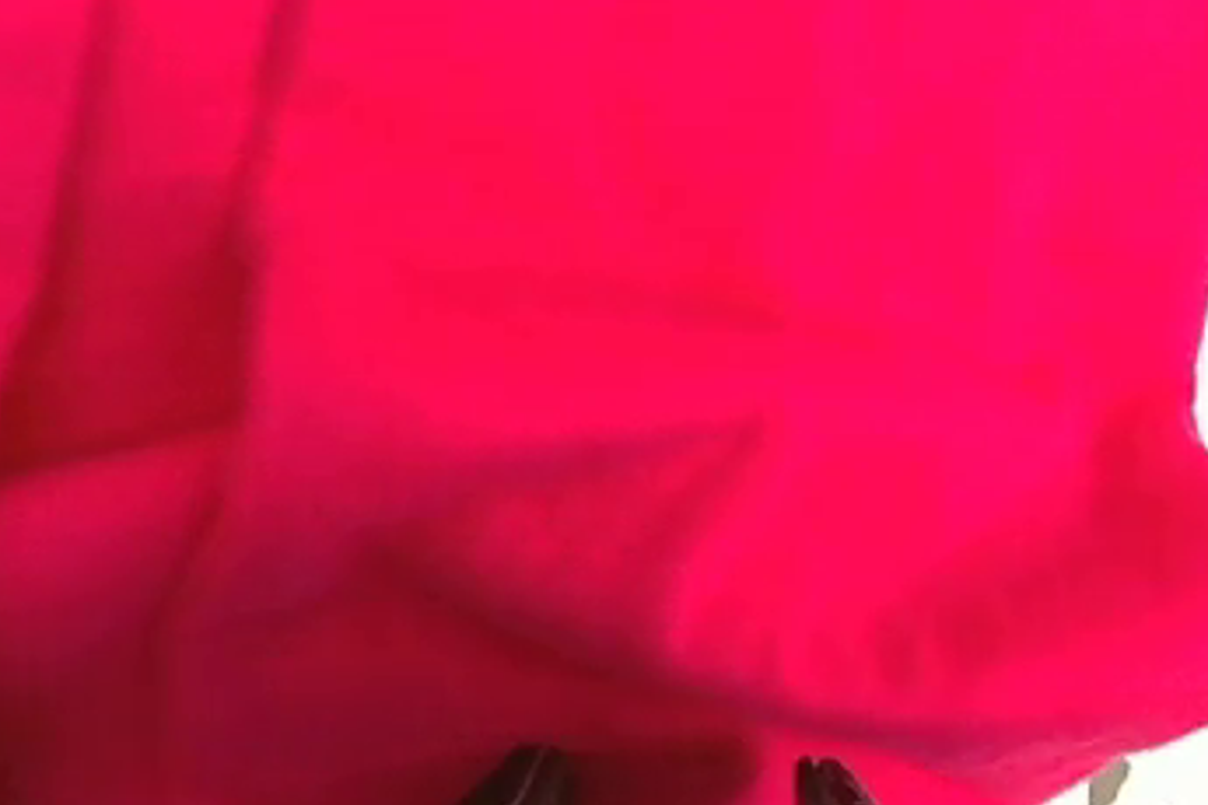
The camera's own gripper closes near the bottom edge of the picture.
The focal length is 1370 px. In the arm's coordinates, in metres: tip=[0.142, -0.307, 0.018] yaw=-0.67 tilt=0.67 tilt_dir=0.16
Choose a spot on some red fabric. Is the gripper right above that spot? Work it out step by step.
Red fabric: pixel (344, 250)
Where the gripper would land: (661, 767)
Offset right in the picture ~ -0.029 m
Offset up in the picture ~ 0.059 m
Picture right, in the arm's axes = (cos(yaw), sin(yaw)) = (cos(-0.67), sin(-0.67)) = (0.784, -0.621)
Picture up, in the arm's axes = (-sin(yaw), cos(yaw)) = (0.621, 0.784)
Move = offset right * picture right + offset up * picture up = -0.029 * (0.784, -0.621) + 0.059 * (0.621, 0.784) = (0.014, 0.064) m
Goal = tip + move = (0.142, -0.307) + (0.014, 0.064) = (0.156, -0.243) m
Distance to move = sqrt(0.014**2 + 0.064**2) = 0.066 m
Lined up (within 0.02 m)? 0.066 >= 0.02, so no
